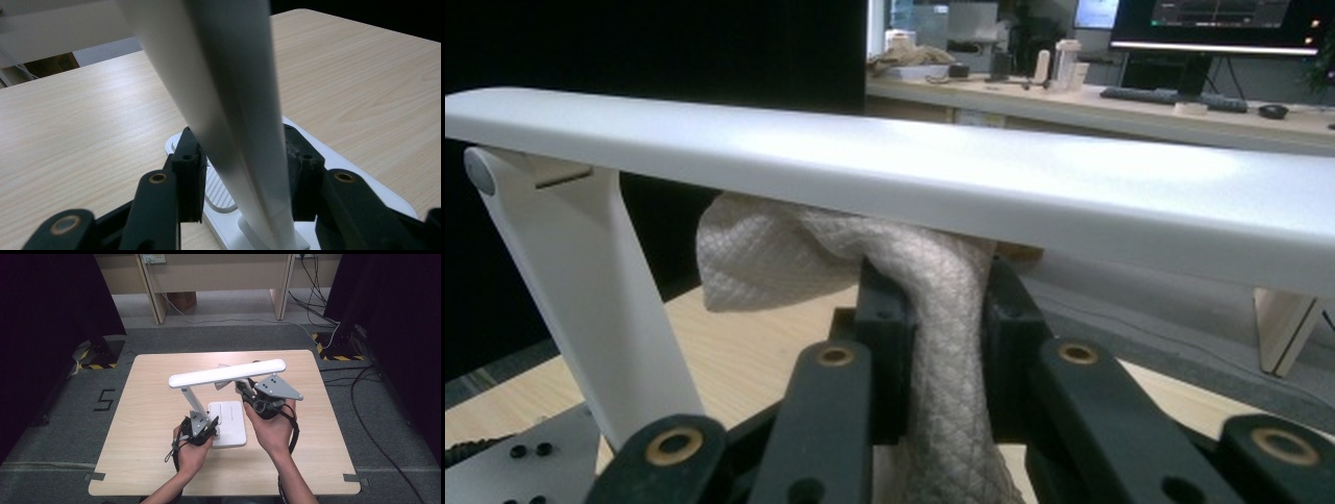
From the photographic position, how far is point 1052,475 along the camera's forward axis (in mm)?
69

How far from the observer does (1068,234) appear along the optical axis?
0.231ft

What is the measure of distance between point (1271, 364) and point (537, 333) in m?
2.10

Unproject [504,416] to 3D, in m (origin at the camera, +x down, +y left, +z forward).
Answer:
(0.149, 0.349, 0.411)

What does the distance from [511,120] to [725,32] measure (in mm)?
1092

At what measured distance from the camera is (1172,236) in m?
0.06

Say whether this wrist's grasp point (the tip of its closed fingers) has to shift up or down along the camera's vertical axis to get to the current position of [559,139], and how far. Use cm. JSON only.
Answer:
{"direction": "up", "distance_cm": 3.4}

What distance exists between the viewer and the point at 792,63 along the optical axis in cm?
121.2

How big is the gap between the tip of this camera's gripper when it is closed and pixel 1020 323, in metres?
0.04

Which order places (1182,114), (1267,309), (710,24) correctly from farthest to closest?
1. (1267,309)
2. (1182,114)
3. (710,24)

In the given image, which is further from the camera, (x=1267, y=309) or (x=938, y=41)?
(x=938, y=41)

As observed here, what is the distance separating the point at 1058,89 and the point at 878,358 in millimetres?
1835

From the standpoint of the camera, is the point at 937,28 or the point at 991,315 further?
the point at 937,28

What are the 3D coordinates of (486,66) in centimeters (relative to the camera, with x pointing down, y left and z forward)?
(-32.2, 69.7, 78.5)

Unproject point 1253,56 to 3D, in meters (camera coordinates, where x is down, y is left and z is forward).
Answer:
(-0.644, -1.193, 1.483)

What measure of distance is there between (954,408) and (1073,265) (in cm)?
213.1

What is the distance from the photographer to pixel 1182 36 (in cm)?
155.4

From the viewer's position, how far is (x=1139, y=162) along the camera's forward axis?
0.263 ft

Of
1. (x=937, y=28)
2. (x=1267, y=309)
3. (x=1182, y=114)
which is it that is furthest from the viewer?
(x=937, y=28)

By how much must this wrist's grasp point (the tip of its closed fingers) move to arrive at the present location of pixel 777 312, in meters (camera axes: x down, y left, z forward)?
(0.067, 0.148, 0.457)

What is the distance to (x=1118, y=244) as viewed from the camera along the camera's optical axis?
0.07 m

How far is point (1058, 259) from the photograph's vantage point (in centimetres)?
209.0

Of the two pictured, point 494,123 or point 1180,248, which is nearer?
point 1180,248

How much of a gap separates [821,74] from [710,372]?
3.376 ft

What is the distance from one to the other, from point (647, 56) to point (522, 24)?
20.8 cm

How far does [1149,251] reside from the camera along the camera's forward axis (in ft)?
0.21

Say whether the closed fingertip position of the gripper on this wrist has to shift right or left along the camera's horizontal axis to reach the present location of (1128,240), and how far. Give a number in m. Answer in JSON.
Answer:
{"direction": "right", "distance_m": 0.026}
